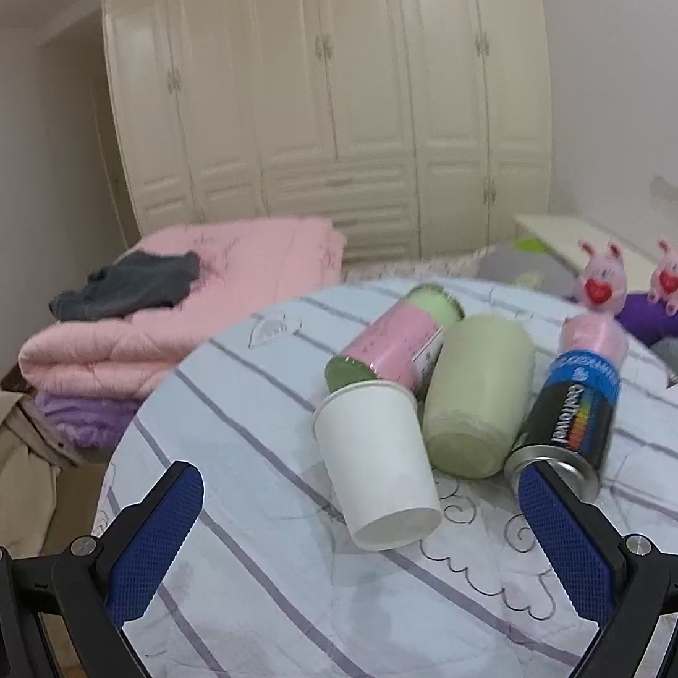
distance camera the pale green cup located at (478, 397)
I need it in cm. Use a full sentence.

Along the camera's viewing axis, the pale green cup located at (478, 397) is 22.8cm out.

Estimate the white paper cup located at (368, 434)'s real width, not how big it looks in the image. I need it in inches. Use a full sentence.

To grasp the white paper cup located at (368, 434), the gripper must open about 2.2in.

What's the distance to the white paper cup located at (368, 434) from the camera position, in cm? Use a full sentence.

The camera sees the white paper cup located at (368, 434) at a depth of 21.4cm.

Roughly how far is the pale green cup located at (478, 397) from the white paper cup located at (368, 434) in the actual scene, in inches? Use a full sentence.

The distance from the pale green cup located at (478, 397) to the white paper cup located at (368, 434) is 2.9in.

